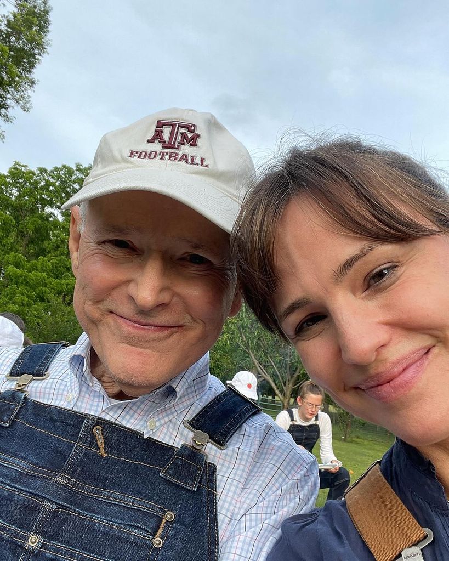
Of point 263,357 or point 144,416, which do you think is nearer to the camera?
point 144,416

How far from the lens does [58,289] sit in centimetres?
1355

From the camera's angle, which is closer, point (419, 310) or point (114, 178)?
point (419, 310)

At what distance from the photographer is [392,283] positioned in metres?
1.12

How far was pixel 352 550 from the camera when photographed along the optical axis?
1149mm

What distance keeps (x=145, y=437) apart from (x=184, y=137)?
1.06 meters

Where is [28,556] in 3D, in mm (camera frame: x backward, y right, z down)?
(-1231, -573, 807)

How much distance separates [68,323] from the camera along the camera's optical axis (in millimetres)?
14594

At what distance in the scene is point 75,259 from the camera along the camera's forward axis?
1.72m

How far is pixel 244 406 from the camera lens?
160cm

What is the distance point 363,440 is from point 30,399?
78.0 feet

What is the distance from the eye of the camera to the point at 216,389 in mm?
1762

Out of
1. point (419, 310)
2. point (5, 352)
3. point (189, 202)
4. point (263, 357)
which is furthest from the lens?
point (263, 357)

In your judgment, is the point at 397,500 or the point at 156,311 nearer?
the point at 397,500

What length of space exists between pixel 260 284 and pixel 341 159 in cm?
47

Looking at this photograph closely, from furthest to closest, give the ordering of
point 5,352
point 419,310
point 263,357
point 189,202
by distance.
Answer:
1. point 263,357
2. point 5,352
3. point 189,202
4. point 419,310

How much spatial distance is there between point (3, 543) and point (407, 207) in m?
1.55

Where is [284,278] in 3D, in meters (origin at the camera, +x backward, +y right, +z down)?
(-1.29, 0.18, -0.01)

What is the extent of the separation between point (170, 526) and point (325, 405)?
1952cm

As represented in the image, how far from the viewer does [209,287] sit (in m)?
1.48

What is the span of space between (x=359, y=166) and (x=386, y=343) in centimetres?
54

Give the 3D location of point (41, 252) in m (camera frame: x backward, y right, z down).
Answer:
(-14.98, -6.48, -0.99)

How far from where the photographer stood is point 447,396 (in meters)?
1.05
